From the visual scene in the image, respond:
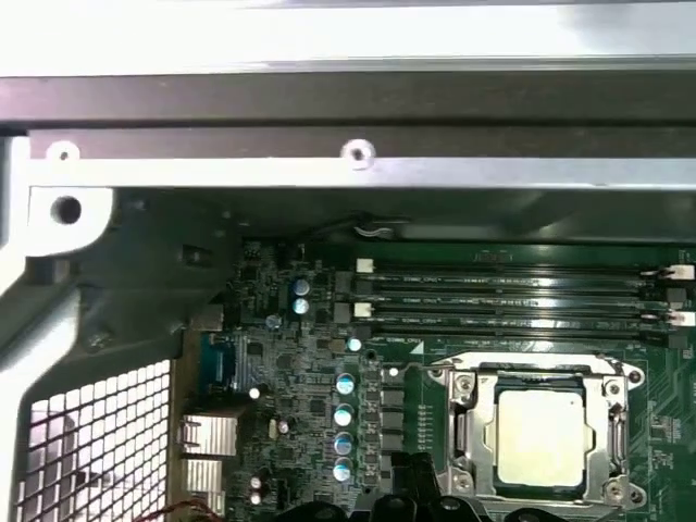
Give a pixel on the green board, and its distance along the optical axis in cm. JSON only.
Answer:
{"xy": [402, 381], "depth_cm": 20.7}

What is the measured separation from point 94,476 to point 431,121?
0.147m

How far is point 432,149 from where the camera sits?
6.8cm

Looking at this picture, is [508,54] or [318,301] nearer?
[508,54]

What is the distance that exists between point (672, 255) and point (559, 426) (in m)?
0.099

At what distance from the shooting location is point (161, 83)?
7.0 cm

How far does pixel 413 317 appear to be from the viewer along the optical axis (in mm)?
212

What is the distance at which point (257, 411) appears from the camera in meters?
0.215

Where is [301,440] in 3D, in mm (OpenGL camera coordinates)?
(-23, -87, -213)

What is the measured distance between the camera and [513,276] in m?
0.209

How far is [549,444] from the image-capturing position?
0.648 feet

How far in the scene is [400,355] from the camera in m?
0.212

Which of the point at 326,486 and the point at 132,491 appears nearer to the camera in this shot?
the point at 132,491

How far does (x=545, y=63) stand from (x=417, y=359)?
6.46 inches

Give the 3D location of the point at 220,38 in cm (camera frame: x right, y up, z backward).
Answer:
(-2.1, 3.7, -6.9)

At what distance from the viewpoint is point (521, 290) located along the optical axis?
8.20 inches

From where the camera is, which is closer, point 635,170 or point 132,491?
point 635,170
